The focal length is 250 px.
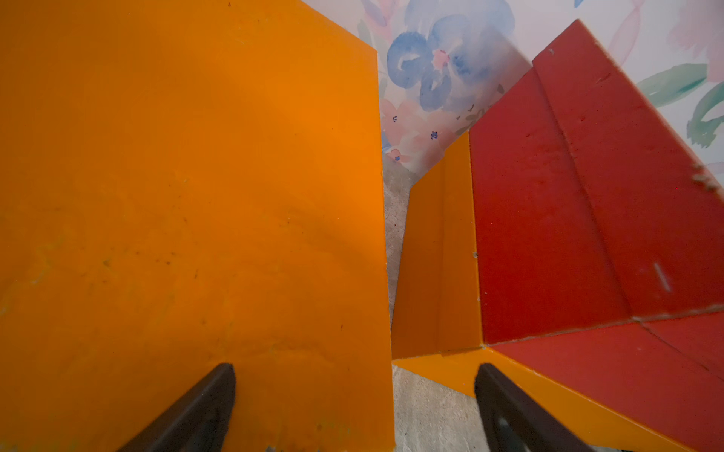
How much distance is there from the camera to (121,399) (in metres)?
0.083

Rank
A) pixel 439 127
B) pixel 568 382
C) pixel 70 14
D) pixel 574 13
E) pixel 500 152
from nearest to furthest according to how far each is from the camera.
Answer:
pixel 70 14
pixel 568 382
pixel 500 152
pixel 574 13
pixel 439 127

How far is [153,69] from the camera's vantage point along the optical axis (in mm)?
141

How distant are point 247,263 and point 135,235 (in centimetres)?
4.4

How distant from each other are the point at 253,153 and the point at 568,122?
8.70 inches

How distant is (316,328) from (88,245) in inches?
3.73

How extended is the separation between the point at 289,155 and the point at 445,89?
287 millimetres

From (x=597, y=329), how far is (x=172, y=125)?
0.233 metres

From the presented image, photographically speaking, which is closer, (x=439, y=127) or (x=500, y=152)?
(x=500, y=152)

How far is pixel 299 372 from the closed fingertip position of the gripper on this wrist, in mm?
30

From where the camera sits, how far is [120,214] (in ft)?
0.344

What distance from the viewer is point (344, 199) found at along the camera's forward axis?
6.61 inches

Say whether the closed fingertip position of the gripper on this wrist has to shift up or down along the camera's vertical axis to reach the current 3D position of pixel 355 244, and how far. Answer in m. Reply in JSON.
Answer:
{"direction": "up", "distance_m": 0.042}

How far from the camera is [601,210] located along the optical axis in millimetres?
140

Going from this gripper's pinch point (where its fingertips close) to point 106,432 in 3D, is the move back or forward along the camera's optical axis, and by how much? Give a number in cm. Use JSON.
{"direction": "back", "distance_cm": 1.7}

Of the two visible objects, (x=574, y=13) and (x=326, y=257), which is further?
(x=574, y=13)

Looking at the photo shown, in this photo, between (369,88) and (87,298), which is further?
(369,88)

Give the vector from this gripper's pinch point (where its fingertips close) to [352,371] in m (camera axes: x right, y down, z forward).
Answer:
(-0.002, 0.013, 0.026)

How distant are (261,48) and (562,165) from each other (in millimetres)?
233

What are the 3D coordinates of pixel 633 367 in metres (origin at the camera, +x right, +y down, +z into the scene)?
(0.157, 0.072, 0.143)

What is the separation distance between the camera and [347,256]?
0.149 metres

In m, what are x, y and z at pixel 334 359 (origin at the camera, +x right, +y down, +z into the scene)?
(-0.011, 0.057, 0.120)

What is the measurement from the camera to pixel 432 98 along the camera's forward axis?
0.362 meters

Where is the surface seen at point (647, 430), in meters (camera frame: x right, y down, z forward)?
(0.264, 0.170, 0.229)

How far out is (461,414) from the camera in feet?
0.884

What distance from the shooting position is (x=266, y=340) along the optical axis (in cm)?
11.0

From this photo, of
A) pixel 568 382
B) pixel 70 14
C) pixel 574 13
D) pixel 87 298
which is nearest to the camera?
pixel 87 298
